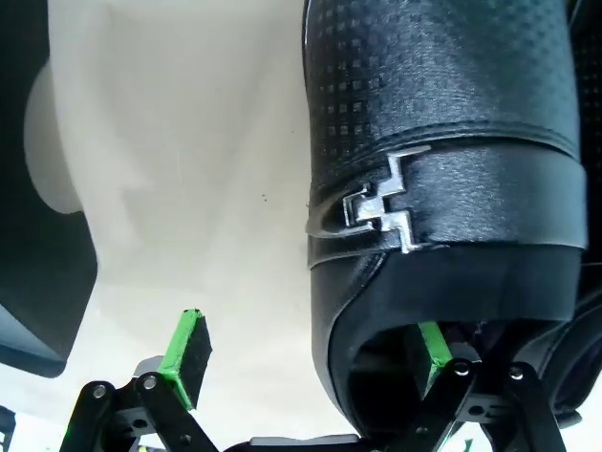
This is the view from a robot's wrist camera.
(1) Not the pixel distance, the real one: how far is the black shoe at (443, 110) from the point at (186, 92)?
A. 10.1 cm B. 6.9 cm
Solution: A
(2) how far away is the small silver zigzag buckle at (379, 201) from the camera in this shot
A. 4.2 cm B. 8.1 cm
Solution: B
(3) Next: the pale table at (184, 139) or the black shoe at (443, 110), which is closer to the camera?
A. the pale table B. the black shoe
Solution: B
(4) Of the two, the point at (40, 380) and the point at (257, 29), which is closest to the camera?
A. the point at (40, 380) B. the point at (257, 29)
Solution: B
